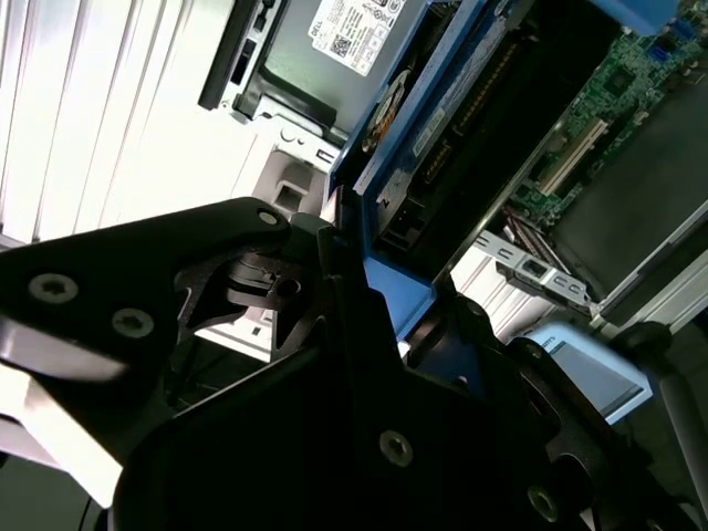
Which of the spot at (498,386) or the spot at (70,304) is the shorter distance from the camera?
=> The spot at (70,304)
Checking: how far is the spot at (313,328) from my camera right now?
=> 95 mm
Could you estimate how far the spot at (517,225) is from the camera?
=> 445 mm
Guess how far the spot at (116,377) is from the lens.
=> 64 mm
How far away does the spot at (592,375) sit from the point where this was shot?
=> 582 mm
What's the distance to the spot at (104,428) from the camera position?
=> 63 mm
